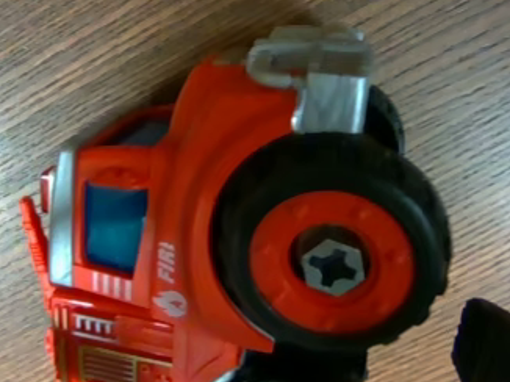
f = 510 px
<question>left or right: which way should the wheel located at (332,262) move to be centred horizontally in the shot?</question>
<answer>Left.</answer>
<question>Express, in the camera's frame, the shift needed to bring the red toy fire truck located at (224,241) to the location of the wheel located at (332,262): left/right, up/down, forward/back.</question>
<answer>Right: 0.6 in / down: 0.1 in / back: 0.2 in.</answer>
